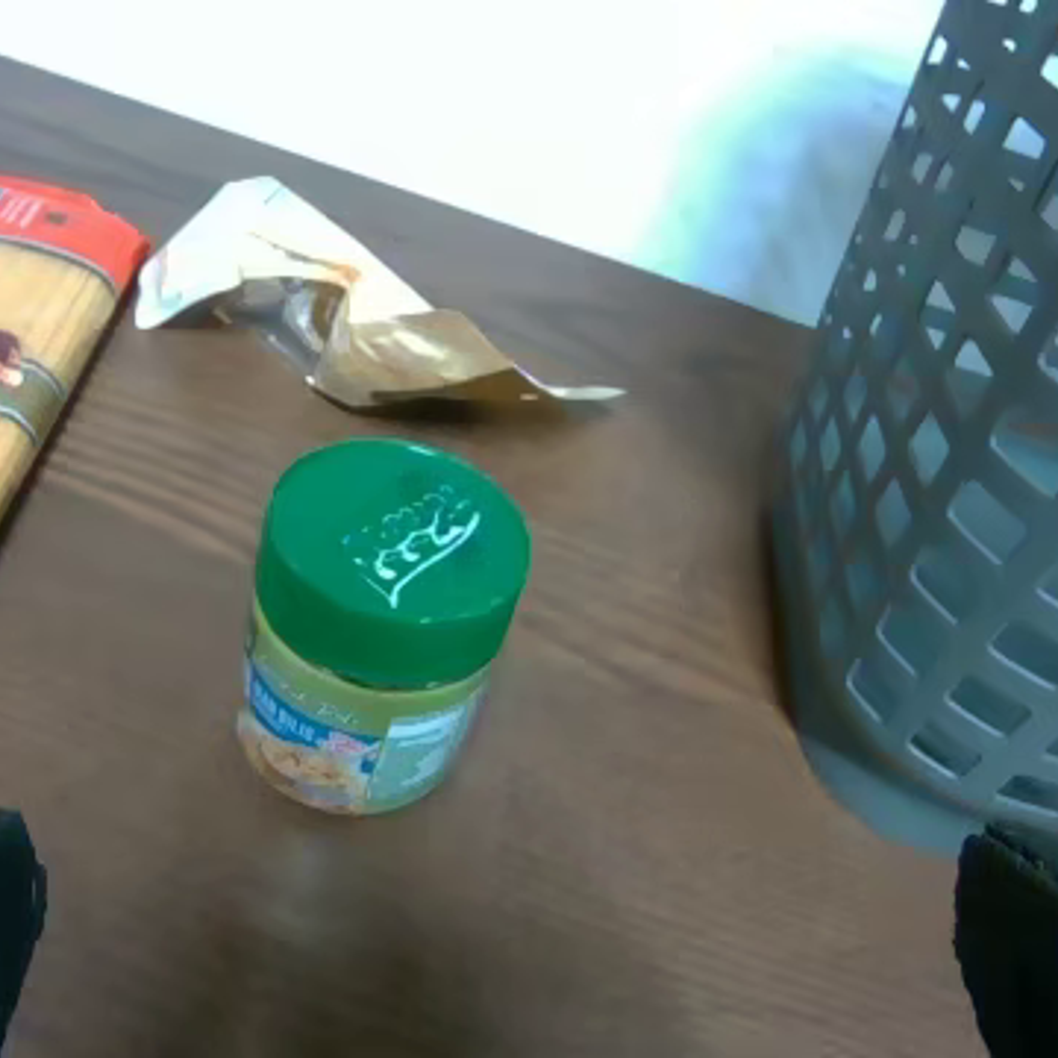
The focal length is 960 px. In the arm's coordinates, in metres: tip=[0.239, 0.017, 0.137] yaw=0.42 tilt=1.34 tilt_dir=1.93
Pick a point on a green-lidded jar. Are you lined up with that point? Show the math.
Green-lidded jar: pixel (389, 624)
Going straight down, the gripper lands: below the picture
Gap right in the picture ≈ -0.005 m
Gap up in the picture ≈ 0.096 m
Picture right, in the arm's axes = (cos(yaw), sin(yaw)) = (cos(0.42), sin(0.42)) = (0.913, 0.408)
Picture up, in the arm's axes = (-sin(yaw), cos(yaw)) = (-0.408, 0.913)
Move = gap right × picture right + gap up × picture up = -0.005 × (0.913, 0.408) + 0.096 × (-0.408, 0.913) = (-0.044, 0.086) m
New position = tip + move = (0.239, 0.017) + (-0.044, 0.086) = (0.195, 0.103) m
Distance to move = √((-0.044)² + 0.086²) = 0.097 m
Lined up (within 0.02 m)? 0.097 ≥ 0.02, so no
